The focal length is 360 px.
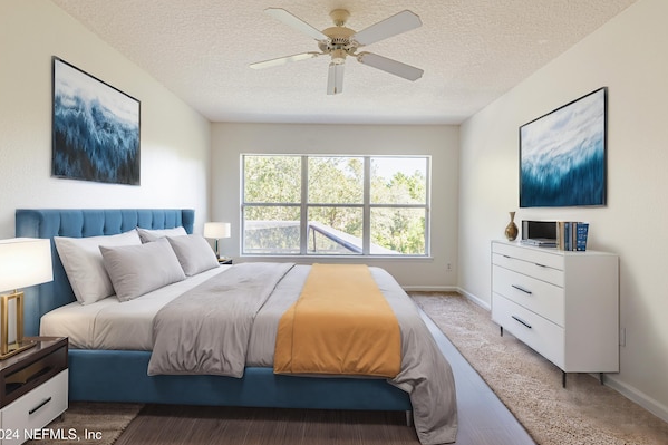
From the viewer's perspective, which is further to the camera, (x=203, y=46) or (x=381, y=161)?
(x=381, y=161)

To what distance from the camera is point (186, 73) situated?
3391 millimetres

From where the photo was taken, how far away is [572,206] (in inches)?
111

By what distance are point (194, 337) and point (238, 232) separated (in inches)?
138

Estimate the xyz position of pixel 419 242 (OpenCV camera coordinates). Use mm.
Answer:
(1324, 307, 5487)

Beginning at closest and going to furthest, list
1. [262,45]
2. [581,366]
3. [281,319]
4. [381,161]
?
[281,319], [581,366], [262,45], [381,161]

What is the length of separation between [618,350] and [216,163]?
196 inches

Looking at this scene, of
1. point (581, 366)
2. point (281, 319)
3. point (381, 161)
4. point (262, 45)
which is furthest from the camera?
point (381, 161)

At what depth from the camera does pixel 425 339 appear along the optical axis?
1.94 meters

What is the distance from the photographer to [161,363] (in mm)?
1939

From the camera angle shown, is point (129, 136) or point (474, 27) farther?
point (129, 136)

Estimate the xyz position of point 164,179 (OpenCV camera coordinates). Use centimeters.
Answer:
(-183, -47, 385)

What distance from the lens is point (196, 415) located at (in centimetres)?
209

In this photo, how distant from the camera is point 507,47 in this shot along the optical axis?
2800 mm

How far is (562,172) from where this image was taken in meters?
2.93

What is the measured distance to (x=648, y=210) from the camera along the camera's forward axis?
216 centimetres

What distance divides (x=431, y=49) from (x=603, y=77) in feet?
4.05

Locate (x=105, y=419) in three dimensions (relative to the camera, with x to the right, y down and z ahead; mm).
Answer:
(-1278, 1102, 2010)

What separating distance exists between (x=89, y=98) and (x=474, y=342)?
3.73 metres

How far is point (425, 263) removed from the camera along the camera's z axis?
17.6 ft

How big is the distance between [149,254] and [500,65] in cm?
331

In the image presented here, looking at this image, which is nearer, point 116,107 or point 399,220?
point 116,107

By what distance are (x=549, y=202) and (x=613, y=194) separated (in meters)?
0.67
